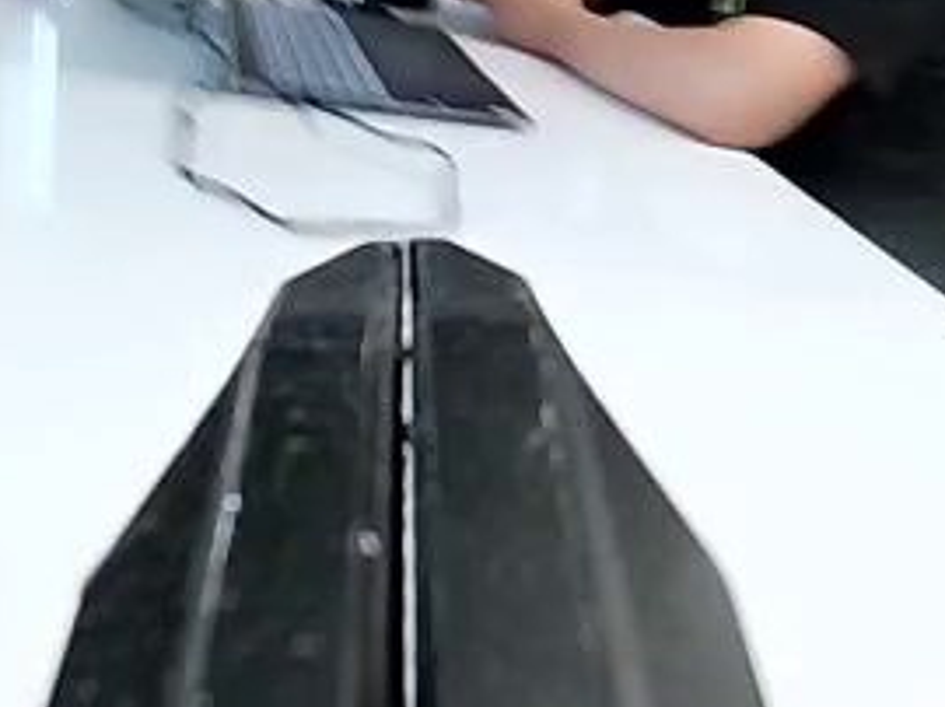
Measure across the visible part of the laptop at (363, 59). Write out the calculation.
True span ~ 23.0 cm
Edges: (224, 38), (487, 79)
Span in the image = sqrt((487 - 224)**2 + (79 - 38)**2) = 266 px
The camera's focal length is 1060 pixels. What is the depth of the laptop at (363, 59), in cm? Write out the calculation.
Distance from the camera = focal length * true span / span in the image = 1060 * 23.0 / 266 = 91.7 cm
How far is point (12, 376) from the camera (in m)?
0.42
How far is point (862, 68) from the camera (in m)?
0.91
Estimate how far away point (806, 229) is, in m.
0.76
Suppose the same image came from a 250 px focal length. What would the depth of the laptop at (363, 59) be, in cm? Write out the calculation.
Distance from the camera = focal length * true span / span in the image = 250 * 23.0 / 266 = 21.6 cm
